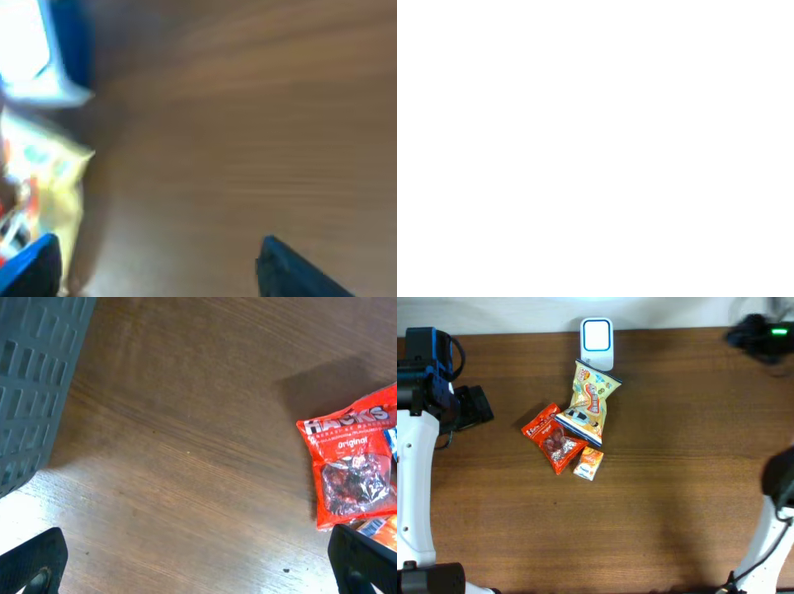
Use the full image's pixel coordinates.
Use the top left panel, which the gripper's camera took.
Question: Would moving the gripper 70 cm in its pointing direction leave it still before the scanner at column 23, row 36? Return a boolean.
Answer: false

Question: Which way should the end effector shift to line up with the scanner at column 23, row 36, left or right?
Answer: left

